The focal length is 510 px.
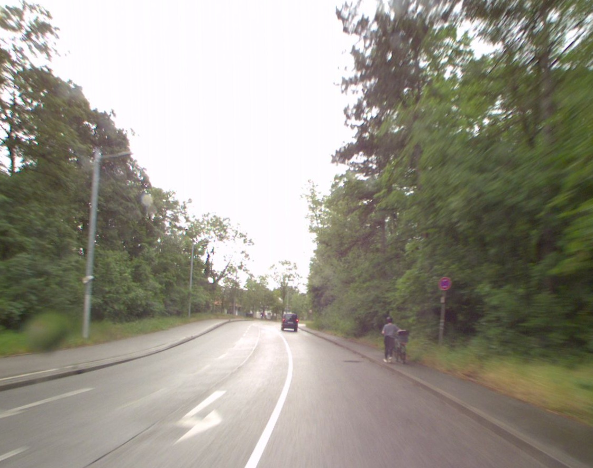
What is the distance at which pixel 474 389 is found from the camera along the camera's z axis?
10.0m

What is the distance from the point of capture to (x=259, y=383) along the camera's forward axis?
12333 millimetres

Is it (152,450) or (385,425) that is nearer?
(152,450)

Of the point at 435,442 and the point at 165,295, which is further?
the point at 165,295

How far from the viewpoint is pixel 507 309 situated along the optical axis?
13049 millimetres

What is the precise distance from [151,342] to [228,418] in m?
19.4

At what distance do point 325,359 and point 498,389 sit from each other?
9779mm

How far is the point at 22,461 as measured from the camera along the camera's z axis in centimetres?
560

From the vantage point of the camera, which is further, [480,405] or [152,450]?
[480,405]

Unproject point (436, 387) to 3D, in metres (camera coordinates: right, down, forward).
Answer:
(3.03, 3.24, 10.50)

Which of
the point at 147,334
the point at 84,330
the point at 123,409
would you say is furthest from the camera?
the point at 147,334

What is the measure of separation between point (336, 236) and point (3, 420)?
40215 millimetres

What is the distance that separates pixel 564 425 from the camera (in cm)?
635

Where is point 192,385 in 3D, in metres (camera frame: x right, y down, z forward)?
(-2.46, 3.59, 12.03)

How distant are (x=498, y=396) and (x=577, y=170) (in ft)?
15.8

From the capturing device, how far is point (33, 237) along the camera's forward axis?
77.3 feet

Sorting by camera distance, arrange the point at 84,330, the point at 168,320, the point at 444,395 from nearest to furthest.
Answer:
1. the point at 444,395
2. the point at 84,330
3. the point at 168,320

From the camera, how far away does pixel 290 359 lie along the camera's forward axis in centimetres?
1950

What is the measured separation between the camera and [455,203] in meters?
12.4

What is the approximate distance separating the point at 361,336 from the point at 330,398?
21880 mm

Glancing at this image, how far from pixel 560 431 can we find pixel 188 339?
26656 mm

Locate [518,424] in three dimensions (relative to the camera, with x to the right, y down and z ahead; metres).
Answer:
(2.98, 2.50, 6.38)

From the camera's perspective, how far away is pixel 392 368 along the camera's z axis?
15407 millimetres
